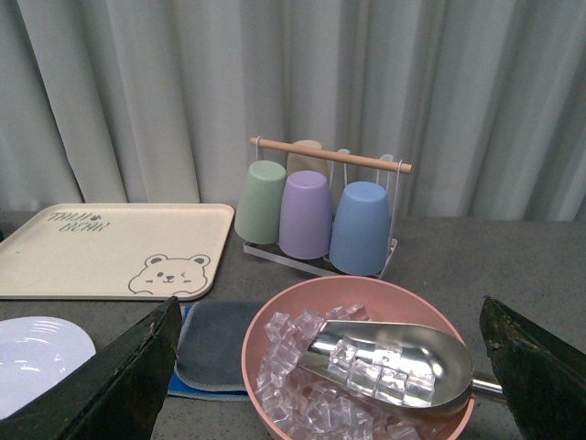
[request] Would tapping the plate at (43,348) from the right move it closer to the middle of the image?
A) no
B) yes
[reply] A
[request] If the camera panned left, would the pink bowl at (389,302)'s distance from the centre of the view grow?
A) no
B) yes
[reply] B
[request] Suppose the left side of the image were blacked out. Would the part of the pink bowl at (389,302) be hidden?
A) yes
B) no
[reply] B
